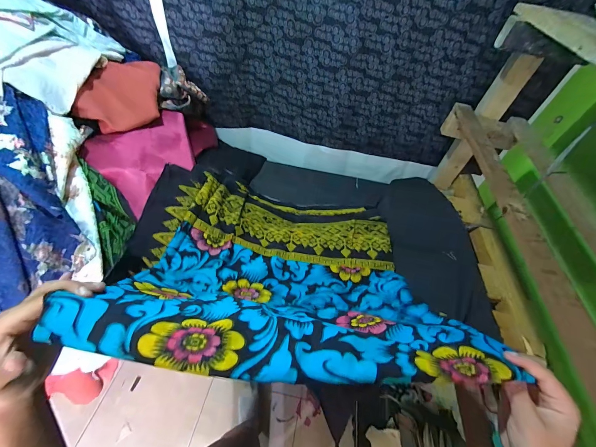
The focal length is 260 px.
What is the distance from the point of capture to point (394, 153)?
0.94 metres

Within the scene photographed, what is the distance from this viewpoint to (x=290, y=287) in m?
0.51

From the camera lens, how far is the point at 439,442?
1.944 ft

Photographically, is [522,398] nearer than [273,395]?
Yes

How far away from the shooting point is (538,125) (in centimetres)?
79.6

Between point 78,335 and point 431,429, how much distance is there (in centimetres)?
72.8

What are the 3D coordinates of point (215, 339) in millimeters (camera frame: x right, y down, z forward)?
(-80, 113, 256)

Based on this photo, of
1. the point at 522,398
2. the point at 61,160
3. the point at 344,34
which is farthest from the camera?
the point at 344,34

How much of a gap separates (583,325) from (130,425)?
57.67 inches

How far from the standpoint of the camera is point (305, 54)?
740 millimetres

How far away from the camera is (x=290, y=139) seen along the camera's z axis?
3.264ft

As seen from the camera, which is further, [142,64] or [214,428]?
[214,428]

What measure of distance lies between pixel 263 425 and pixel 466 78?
1.46 meters

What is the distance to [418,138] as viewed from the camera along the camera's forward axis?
89.2 cm

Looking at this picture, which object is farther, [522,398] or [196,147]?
[196,147]

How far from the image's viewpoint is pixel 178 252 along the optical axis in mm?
503

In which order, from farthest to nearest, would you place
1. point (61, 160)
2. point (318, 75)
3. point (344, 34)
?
point (318, 75)
point (344, 34)
point (61, 160)

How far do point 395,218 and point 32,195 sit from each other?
0.77m

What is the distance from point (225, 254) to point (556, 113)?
100.8 centimetres

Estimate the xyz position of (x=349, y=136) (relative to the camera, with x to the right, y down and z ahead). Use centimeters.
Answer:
(17.7, -29.6, 90.0)

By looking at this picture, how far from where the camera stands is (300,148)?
1.01 meters

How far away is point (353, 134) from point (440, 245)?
45.6 centimetres

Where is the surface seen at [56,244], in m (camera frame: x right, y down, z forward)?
(-0.423, 0.036, 0.462)
